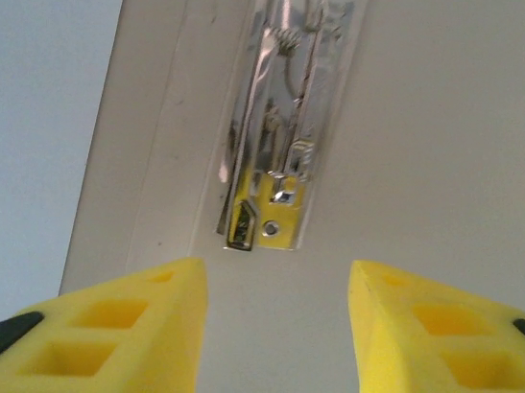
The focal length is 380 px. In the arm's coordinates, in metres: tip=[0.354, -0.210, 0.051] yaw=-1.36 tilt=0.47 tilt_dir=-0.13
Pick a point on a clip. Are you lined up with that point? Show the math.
Clip: at (281, 105)
Where the gripper would land: (262, 240)
Offset right in the picture ≈ 0.006 m
Offset up in the picture ≈ 0.046 m
Picture right, in the arm's axes = (cos(yaw), sin(yaw)) = (cos(-1.36), sin(-1.36)) = (0.209, -0.978)
Picture up, in the arm's axes = (-sin(yaw), cos(yaw)) = (0.978, 0.209)
Move = offset right × picture right + offset up × picture up = 0.006 × (0.209, -0.978) + 0.046 × (0.978, 0.209) = (0.046, 0.004) m
New position = tip + move = (0.354, -0.210) + (0.046, 0.004) = (0.400, -0.206) m
Length of the move = √(0.046² + 0.004²) = 0.046 m
Lined up (within 0.02 m)? 0.046 ≥ 0.02, so no
